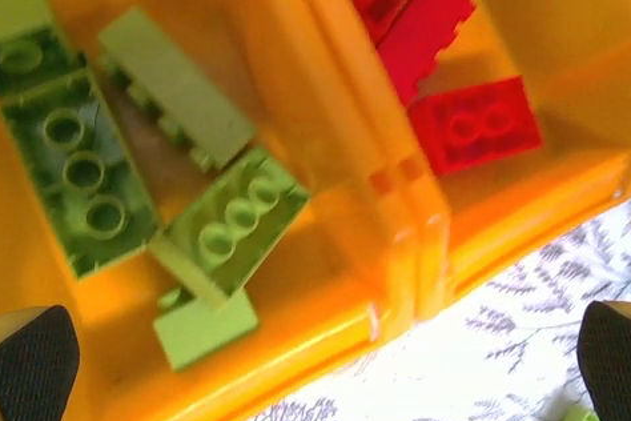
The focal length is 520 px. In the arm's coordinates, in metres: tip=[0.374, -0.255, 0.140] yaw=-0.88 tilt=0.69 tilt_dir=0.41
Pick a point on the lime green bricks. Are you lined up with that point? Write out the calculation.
Lime green bricks: at (72, 165)
Spot straight below the gripper: (257, 286)
Error right in the picture ≈ -0.065 m
Error up in the picture ≈ 0.042 m
Picture right, in the arm's axes = (cos(yaw), sin(yaw)) = (cos(-0.88), sin(-0.88)) = (0.637, -0.771)
Picture up, in the arm's axes = (-sin(yaw), cos(yaw)) = (0.771, 0.637)
Move = error right × picture right + error up × picture up = -0.065 × (0.637, -0.771) + 0.042 × (0.771, 0.637) = (-0.009, 0.077) m
Target = tip + move = (0.374, -0.255) + (-0.009, 0.077) = (0.365, -0.178) m
Length of the move = √((-0.009)² + 0.077²) = 0.078 m
Lined up (within 0.02 m)? 0.078 ≥ 0.02, so no
